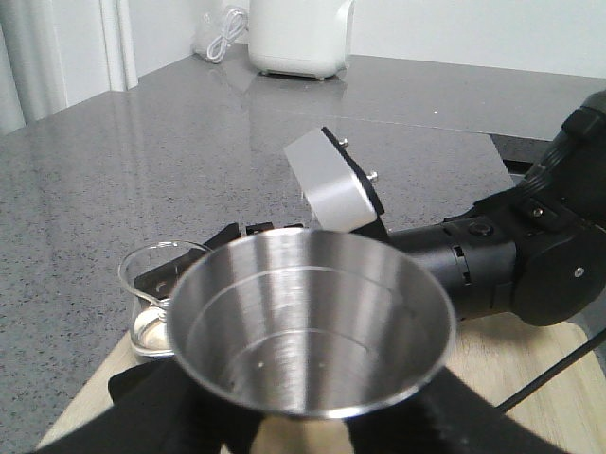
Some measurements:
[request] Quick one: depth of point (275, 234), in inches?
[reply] 4.2 in
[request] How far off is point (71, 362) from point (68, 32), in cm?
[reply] 56.9 cm
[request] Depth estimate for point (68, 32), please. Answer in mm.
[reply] 684 mm
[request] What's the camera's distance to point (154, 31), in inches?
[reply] 36.5 in
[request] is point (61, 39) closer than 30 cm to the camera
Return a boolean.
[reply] False
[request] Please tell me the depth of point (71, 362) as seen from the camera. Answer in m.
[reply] 0.280 m
